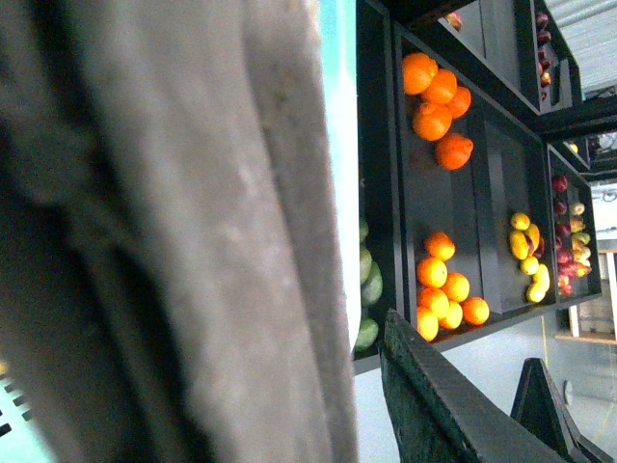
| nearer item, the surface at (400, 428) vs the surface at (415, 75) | surface at (400, 428) |
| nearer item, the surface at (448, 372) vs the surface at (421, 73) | surface at (448, 372) |
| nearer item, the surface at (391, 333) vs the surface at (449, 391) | surface at (449, 391) |
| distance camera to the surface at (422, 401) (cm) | 7.3 |
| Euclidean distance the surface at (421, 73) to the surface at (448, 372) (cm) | 88.9 |
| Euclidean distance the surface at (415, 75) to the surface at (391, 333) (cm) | 86.9 |
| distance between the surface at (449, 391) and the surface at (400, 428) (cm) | 2.1 |
